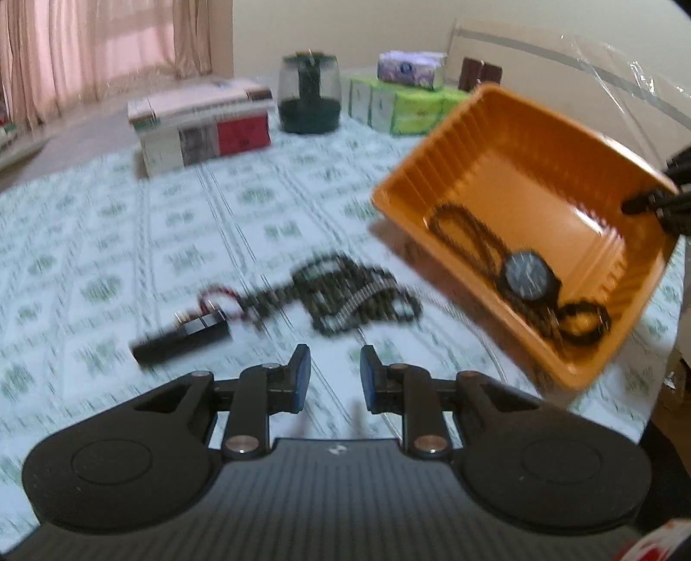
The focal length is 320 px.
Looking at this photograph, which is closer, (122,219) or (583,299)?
(583,299)

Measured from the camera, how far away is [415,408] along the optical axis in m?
0.075

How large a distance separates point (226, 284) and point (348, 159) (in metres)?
0.281

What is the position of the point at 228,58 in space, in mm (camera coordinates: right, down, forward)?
(-465, -920, 1096)

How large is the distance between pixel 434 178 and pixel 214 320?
258 mm

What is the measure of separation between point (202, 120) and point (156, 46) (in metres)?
1.625

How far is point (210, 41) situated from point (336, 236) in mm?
1799

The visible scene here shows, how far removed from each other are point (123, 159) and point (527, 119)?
0.649 meters

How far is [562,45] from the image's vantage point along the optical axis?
2.899ft

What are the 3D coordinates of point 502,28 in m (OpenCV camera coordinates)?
(0.834, -1.239, 1.105)

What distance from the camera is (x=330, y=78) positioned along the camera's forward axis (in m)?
0.518

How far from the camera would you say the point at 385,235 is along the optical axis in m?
0.325

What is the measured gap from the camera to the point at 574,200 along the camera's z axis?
0.853ft

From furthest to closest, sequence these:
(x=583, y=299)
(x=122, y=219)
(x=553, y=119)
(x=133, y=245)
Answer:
1. (x=122, y=219)
2. (x=133, y=245)
3. (x=553, y=119)
4. (x=583, y=299)

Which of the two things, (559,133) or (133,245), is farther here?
(133,245)

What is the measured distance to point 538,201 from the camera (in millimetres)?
282

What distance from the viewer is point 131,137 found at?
590mm

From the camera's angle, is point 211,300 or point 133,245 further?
point 133,245

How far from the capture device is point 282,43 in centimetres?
107.9

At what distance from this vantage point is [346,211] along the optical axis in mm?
357

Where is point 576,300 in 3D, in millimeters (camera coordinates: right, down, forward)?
(215, 24, 230)

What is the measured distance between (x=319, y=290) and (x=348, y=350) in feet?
0.191

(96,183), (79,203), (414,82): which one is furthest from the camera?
(414,82)
